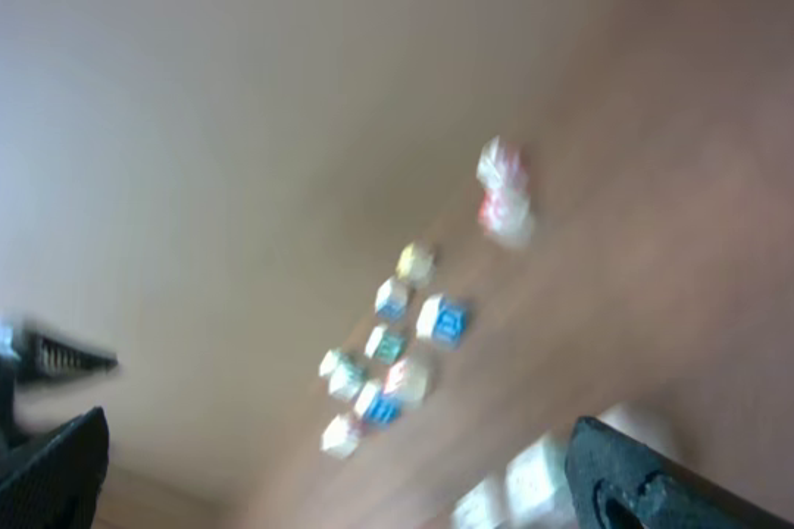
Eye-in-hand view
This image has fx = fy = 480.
(1) In the photo, does the blue-marked cube located at (441, 321) appear to the left of the hand?
A. No
B. Yes
Solution: A
(2) If we only count the gripper's forward direction, how far is the blue-marked cube located at (441, 321) from the fingertips?
A. 31.5 centimetres
B. 47.9 centimetres
C. 13.6 centimetres
D. 20.7 centimetres
Solution: A
